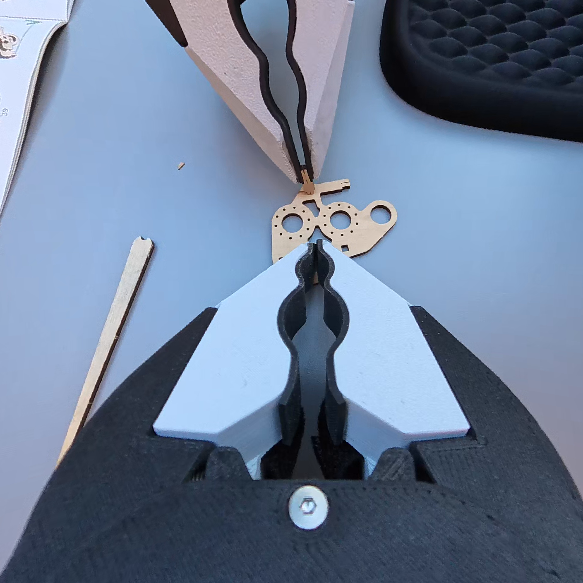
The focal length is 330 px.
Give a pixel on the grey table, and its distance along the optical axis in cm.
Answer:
(480,308), 14.6 cm

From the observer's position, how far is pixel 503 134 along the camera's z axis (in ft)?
0.549

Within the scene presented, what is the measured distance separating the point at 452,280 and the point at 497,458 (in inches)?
4.15

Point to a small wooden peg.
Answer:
(307, 185)

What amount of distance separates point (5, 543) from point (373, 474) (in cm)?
15.3

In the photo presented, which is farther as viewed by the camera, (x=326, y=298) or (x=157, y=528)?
(x=326, y=298)

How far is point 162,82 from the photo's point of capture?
187mm

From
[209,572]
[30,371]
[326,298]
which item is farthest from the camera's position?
[30,371]

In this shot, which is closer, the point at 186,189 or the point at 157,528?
the point at 157,528

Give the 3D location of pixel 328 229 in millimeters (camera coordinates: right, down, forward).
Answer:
(19, -31, 157)

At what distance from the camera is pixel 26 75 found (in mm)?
184

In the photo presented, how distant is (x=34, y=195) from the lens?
0.568 ft

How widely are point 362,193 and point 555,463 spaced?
0.442ft

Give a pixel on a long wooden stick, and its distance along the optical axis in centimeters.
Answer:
(110, 343), 15.0 centimeters

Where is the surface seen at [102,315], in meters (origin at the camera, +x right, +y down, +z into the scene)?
(-0.082, 0.009, 0.156)

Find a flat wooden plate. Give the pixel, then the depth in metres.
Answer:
(336, 222), 0.161 metres

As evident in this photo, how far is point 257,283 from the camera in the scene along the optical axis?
108 mm

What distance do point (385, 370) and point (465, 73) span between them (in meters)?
0.165

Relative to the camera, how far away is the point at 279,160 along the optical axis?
0.143 meters

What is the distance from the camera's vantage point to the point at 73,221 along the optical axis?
0.552 feet

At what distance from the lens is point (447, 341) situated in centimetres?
8.2
